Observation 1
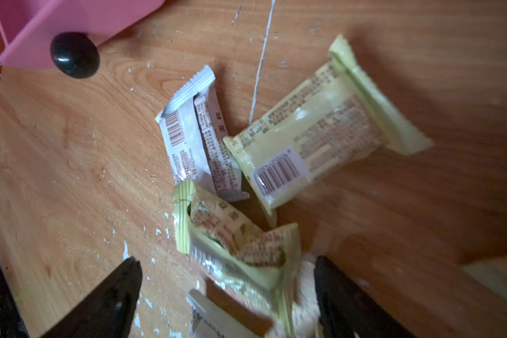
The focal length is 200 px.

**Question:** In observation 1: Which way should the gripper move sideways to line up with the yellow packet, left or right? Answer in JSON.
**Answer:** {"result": "right"}

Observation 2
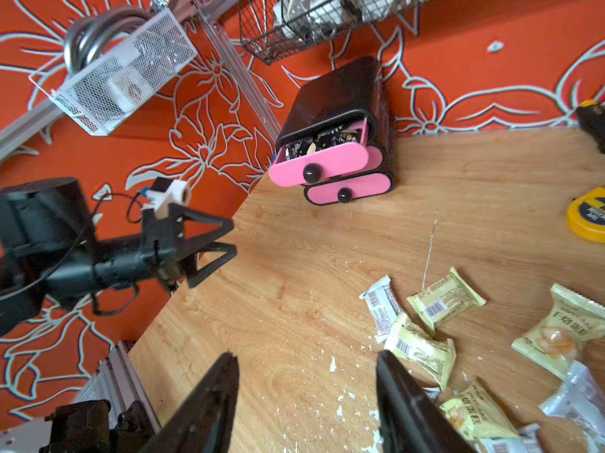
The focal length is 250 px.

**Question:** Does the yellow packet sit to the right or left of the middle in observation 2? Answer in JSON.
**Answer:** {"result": "right"}

